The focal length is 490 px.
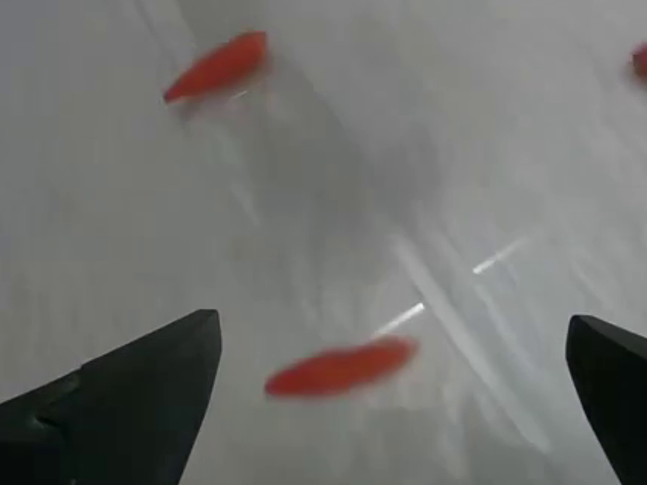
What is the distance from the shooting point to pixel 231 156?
23.3cm

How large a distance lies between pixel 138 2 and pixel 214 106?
91 mm

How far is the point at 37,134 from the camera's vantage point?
25.3 cm

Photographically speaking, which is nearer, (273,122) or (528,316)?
(528,316)

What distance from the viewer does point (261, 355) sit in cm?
19.5

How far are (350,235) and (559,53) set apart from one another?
0.137 metres

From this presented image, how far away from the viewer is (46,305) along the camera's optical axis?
8.53 inches

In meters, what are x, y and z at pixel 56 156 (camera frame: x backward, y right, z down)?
(-0.246, -0.130, -0.042)

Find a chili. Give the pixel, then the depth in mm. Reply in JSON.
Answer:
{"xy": [341, 367], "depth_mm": 189}

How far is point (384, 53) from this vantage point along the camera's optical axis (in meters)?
0.244

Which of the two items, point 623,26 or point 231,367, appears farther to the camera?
point 623,26

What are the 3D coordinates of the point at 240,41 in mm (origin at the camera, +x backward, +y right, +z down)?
(-243, -40, -98)

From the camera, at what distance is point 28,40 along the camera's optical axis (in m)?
0.279

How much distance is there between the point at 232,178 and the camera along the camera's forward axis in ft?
0.749

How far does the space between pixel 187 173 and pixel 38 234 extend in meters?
0.073

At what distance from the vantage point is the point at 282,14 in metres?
0.263

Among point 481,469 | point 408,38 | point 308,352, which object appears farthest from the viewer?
point 408,38

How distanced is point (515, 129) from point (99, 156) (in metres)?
0.197
